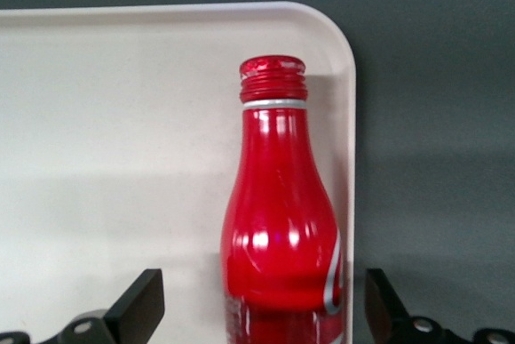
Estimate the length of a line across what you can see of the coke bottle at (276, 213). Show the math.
Actual size ≈ 4.4 cm
Endpoints: (225, 216), (332, 211)
Apparent size = √((332 - 225)² + (216 - 211)²) = 107 px
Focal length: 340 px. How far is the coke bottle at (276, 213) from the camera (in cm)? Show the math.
Distance = focal length × actual size / apparent size = 340 × 4.4 / 107 = 14.0 cm
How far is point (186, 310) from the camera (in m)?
0.176
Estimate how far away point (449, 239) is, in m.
0.167
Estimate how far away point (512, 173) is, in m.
0.164
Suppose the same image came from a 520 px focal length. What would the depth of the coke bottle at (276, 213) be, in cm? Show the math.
Distance = focal length × actual size / apparent size = 520 × 4.4 / 107 = 21.4 cm
